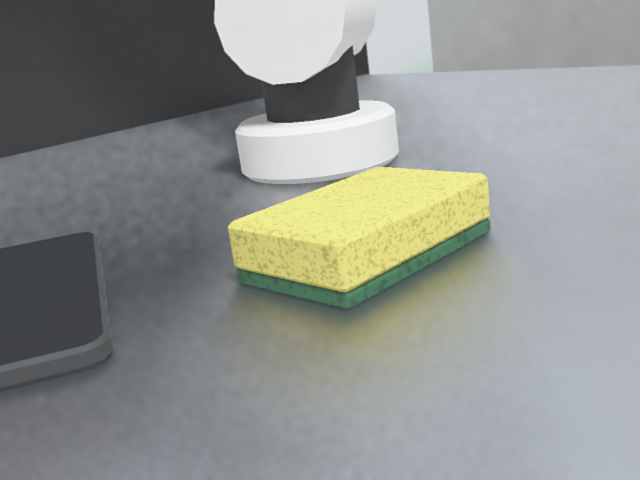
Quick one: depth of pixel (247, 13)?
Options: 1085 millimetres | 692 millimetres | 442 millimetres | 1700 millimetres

442 millimetres

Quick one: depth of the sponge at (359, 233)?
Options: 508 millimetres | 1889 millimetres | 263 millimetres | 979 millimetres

263 millimetres

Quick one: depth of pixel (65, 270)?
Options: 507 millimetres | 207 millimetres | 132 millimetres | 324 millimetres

324 millimetres

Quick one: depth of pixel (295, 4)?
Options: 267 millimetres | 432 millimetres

432 millimetres

